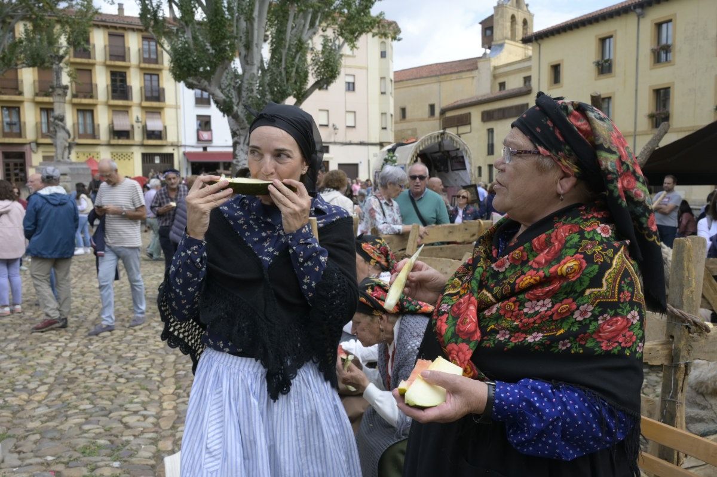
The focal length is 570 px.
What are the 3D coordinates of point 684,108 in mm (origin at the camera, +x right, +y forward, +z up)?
(15704, 27547, 6262)

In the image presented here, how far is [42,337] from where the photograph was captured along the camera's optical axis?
726 cm

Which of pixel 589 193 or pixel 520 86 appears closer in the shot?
pixel 589 193

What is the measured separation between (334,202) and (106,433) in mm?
3175

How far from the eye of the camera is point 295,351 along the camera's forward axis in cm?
214

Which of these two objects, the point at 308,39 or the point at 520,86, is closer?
the point at 308,39

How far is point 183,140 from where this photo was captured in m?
44.0

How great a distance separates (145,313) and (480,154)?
35.9m

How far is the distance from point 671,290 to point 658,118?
97.1 feet

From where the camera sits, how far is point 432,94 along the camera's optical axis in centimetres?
5303

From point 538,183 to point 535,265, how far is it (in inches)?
10.2

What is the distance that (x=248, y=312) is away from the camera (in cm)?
211

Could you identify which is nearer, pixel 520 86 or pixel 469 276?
pixel 469 276

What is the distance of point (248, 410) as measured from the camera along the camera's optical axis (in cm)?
209

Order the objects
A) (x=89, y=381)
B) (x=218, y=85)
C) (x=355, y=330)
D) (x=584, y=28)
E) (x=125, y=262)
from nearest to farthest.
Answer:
(x=355, y=330) < (x=89, y=381) < (x=125, y=262) < (x=218, y=85) < (x=584, y=28)

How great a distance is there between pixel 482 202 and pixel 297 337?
10.2m

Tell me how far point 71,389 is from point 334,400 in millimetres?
4237

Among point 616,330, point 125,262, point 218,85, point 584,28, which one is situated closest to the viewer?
point 616,330

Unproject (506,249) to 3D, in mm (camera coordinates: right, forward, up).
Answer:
(469, 1813, -35)

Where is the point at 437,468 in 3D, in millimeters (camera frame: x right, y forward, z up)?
(253, 1843, -742)

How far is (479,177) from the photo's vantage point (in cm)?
4128

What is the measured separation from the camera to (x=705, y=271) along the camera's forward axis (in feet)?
15.3

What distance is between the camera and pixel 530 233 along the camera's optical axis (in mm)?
1743
